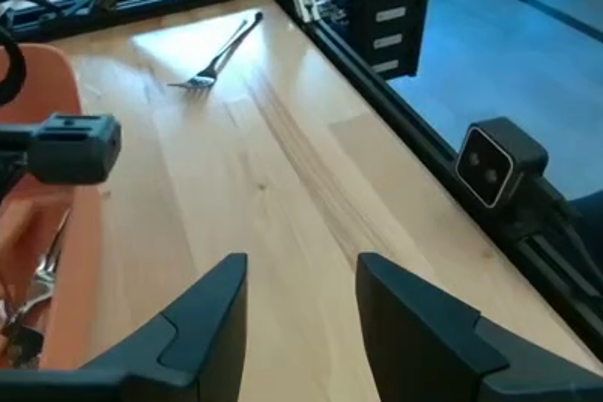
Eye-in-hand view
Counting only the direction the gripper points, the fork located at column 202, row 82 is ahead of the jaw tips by 399 mm.
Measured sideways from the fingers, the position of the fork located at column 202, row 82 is 65 mm left.
